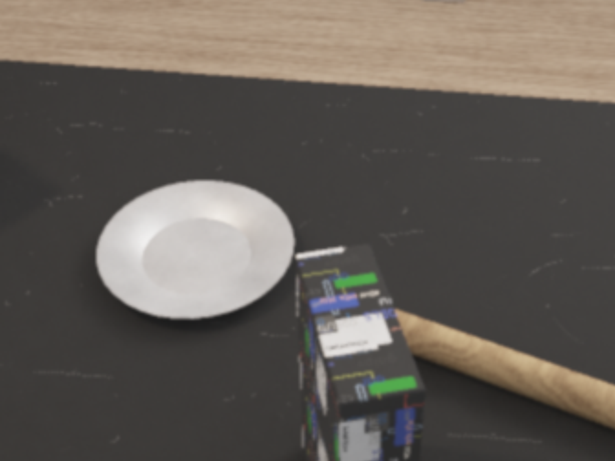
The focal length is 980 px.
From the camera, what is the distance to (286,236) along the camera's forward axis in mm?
744

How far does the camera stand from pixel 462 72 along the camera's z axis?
82.54 inches

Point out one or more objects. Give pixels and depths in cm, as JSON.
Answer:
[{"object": "plate", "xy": [194, 249], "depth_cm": 75.0}]

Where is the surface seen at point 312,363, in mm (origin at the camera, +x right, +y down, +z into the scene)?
(2, 68, 513)

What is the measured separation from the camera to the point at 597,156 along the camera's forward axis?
2.722ft

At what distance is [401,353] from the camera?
1.511ft

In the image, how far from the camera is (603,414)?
0.620 meters

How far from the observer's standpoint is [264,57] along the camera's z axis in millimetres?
2160

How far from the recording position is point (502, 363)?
0.641 metres

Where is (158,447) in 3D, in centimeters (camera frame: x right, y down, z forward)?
(-9.5, 13.7, 62.4)

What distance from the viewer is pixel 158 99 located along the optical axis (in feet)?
2.971
